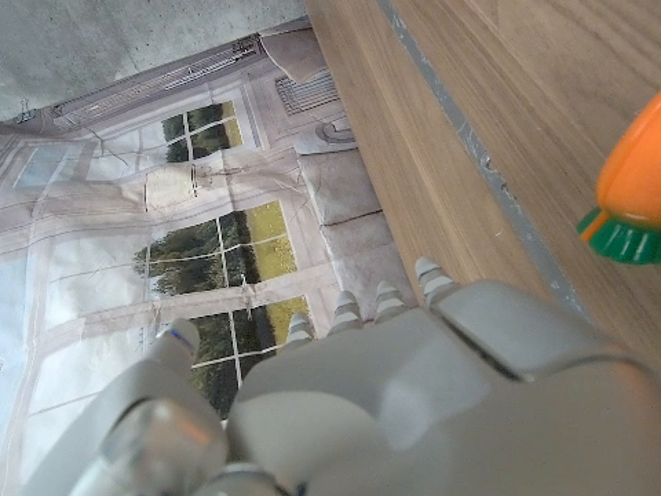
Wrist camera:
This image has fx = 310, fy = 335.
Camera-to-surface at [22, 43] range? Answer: 30.7 inches.
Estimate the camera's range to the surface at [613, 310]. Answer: 8.2 inches.
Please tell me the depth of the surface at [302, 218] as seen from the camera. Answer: 23.1 inches.
